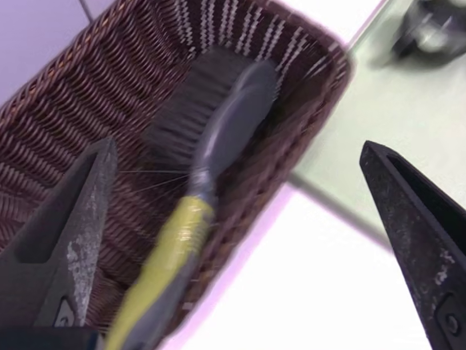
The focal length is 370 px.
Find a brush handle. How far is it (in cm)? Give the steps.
Pixel: (155, 294)
Edge pixels: (141, 272), (183, 293)
Size in the image = √((183 − 141)² + (293 − 272)²) = 47 px
Actual size ≈ 3.0 cm
Distance = focal length × actual size ÷ size in the image = 370 × 3.0 ÷ 47 = 23.6 cm
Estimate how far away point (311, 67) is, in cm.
31.4
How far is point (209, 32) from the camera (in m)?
0.358
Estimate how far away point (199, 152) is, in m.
0.278
